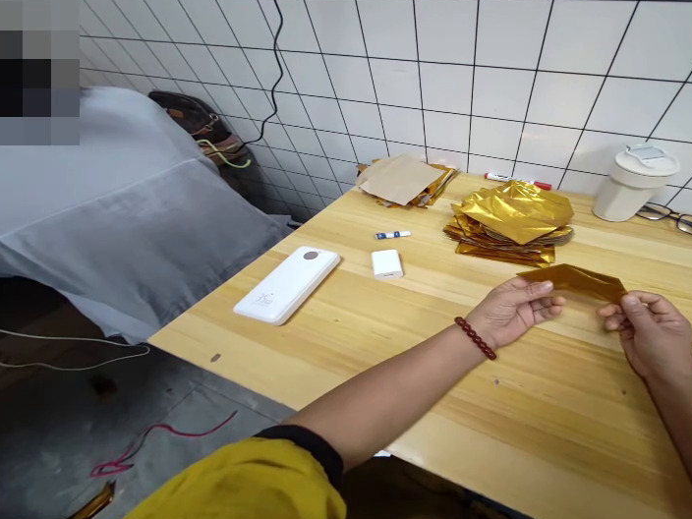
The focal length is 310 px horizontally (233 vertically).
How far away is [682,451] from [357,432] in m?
0.301

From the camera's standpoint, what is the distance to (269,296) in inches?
18.29

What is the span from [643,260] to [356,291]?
446 mm

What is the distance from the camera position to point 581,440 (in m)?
0.270

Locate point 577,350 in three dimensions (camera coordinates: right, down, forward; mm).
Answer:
(271, 149, 319)

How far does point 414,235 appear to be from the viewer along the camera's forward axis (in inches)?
20.50

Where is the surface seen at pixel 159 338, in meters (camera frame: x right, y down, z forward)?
(-0.224, 0.132, 0.508)

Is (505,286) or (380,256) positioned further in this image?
(380,256)

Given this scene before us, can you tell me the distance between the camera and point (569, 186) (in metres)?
0.513

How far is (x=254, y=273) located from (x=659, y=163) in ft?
2.133

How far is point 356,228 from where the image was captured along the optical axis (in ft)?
1.833

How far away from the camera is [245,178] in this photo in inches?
48.35

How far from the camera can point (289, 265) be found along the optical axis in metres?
0.498

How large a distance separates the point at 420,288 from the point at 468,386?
0.569ft

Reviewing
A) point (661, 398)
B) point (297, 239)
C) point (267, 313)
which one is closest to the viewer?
point (661, 398)

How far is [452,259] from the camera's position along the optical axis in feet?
1.542

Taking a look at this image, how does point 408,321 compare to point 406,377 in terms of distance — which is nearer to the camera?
point 406,377

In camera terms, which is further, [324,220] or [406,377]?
[324,220]

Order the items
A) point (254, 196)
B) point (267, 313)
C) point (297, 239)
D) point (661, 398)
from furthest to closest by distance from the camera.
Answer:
point (254, 196)
point (297, 239)
point (267, 313)
point (661, 398)

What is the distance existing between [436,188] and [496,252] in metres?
0.226

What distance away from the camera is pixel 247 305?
46.7 cm

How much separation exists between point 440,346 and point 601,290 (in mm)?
203

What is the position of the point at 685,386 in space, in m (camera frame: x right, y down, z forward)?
(0.315, 0.166, 0.224)
